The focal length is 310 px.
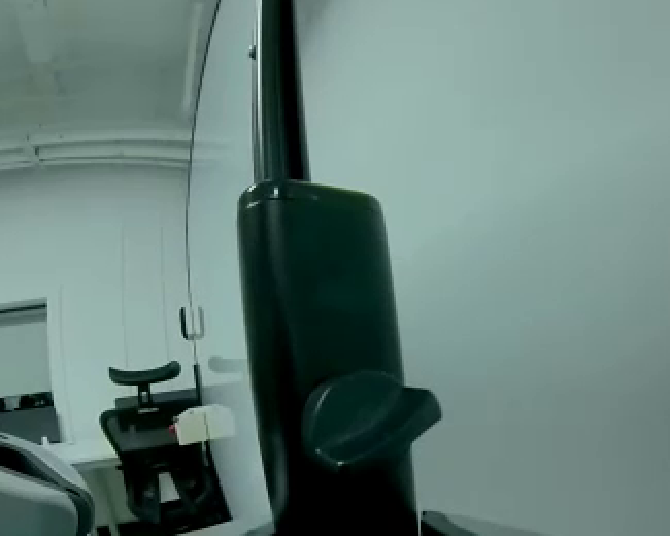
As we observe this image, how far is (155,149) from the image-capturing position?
2371 millimetres

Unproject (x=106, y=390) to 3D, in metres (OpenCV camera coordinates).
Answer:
(-1.677, 0.781, 1.865)

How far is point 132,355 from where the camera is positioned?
202.4 centimetres

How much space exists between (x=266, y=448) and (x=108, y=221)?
2.84 metres

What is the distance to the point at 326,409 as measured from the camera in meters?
0.06

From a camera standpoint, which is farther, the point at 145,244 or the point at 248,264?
the point at 145,244

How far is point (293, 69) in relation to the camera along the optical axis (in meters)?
0.12

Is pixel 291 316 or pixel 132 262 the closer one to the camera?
pixel 291 316

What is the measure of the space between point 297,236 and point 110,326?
2583 millimetres

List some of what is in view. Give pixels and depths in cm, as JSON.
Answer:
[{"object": "stand post", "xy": [326, 431], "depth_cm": 6.0}]

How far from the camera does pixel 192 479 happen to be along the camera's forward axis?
4.314ft

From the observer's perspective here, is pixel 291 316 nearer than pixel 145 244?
Yes

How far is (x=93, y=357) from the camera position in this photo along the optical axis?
191.0 centimetres

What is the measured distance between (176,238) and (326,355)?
2671 millimetres

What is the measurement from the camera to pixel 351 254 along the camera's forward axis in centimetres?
8.0

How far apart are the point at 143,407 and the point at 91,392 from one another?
1.06 m

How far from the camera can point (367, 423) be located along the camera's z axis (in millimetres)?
61

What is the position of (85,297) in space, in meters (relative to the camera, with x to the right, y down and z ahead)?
(-1.855, 0.119, 2.020)
